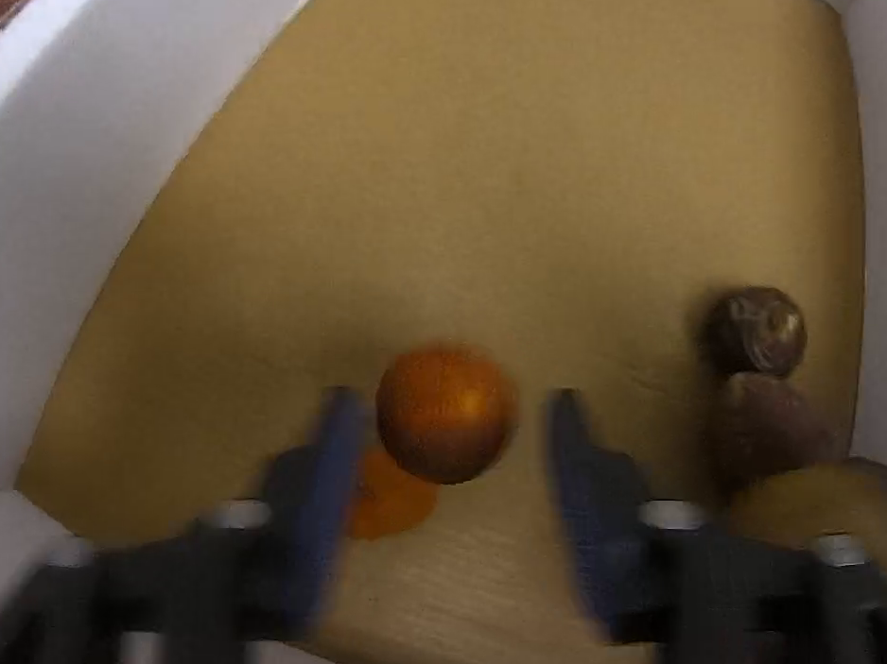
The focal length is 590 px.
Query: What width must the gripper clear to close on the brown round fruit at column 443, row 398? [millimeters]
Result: 27 millimetres
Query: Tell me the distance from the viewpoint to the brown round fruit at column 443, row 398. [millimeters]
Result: 106 millimetres
